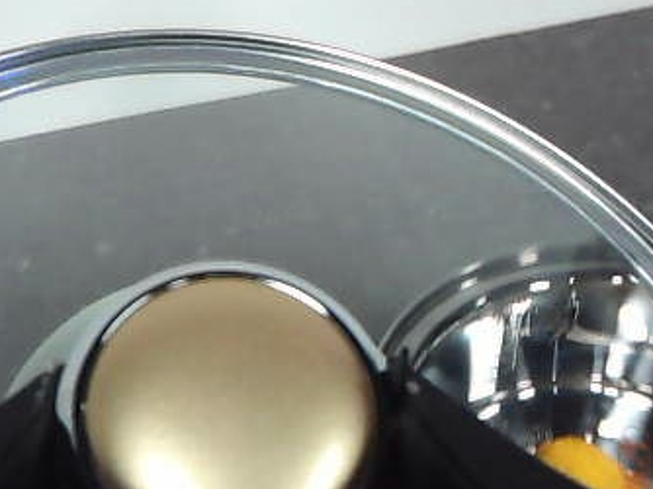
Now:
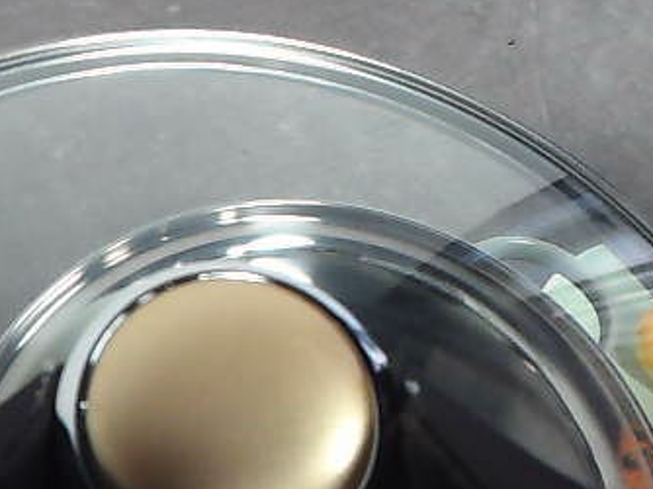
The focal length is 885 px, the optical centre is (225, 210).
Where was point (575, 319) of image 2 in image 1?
out of view
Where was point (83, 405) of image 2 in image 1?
moved
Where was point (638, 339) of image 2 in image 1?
out of view
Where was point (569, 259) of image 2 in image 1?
out of view
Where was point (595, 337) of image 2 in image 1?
out of view
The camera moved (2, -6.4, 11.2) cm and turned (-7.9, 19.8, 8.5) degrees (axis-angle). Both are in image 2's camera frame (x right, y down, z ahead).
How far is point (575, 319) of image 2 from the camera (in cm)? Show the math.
In image 1: out of view, so can't triangulate
Estimated depth ~ 18.0 cm
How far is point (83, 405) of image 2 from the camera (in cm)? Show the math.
In image 1: it moved, so can't triangulate
Estimated depth ~ 10.9 cm
